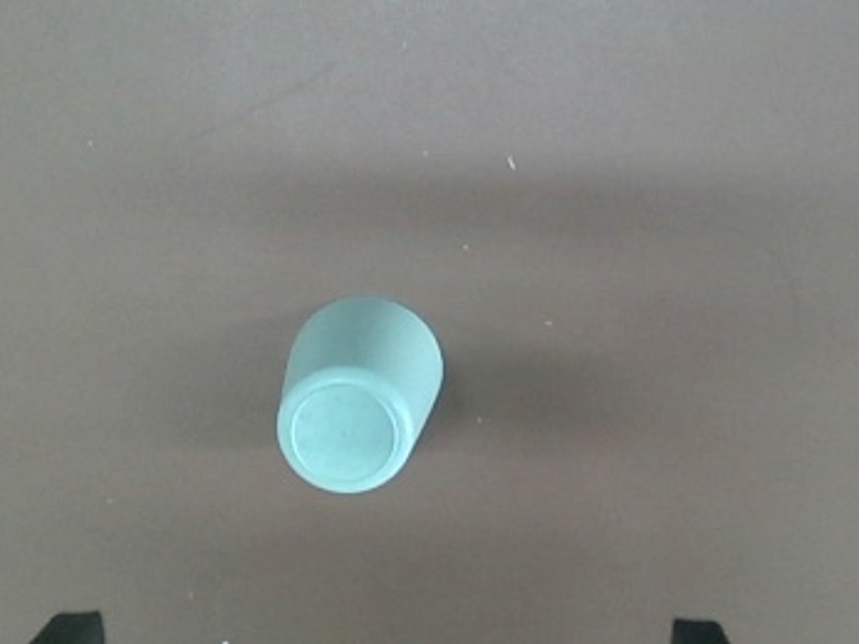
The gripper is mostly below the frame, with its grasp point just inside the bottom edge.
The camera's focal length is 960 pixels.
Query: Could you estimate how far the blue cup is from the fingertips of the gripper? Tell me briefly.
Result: roughly 229 mm
